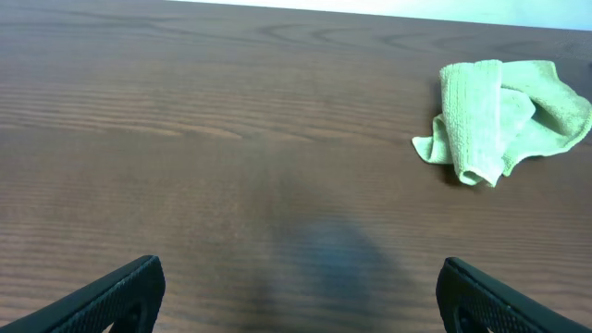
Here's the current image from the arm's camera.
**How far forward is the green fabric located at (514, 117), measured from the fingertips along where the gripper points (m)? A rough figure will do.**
0.22m

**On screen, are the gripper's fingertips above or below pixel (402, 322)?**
above

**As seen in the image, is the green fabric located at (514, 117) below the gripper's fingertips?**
no

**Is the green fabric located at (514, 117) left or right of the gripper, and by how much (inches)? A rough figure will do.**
right: 8in

